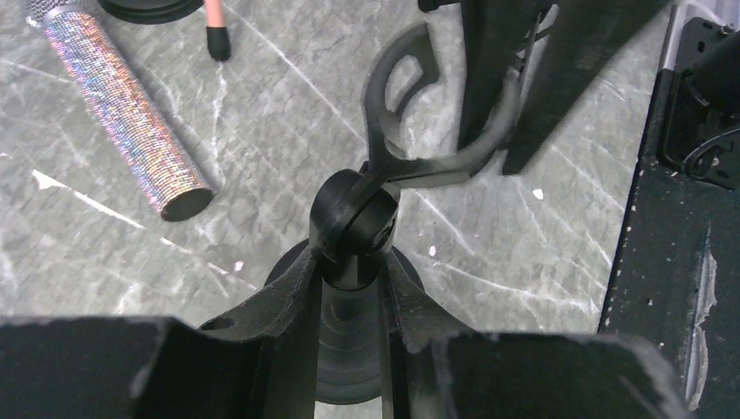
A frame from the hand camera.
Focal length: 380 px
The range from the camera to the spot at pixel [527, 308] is 0.277 m.
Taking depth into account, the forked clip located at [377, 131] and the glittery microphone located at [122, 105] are 0.253 m apart.
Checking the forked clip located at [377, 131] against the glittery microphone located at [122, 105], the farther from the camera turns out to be the glittery microphone.
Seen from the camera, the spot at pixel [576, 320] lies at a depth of 0.277 m.
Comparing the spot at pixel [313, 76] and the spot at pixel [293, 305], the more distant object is the spot at pixel [313, 76].
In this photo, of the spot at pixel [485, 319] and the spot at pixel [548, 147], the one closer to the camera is the spot at pixel [485, 319].
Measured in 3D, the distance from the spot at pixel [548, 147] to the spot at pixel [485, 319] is 0.166 m.
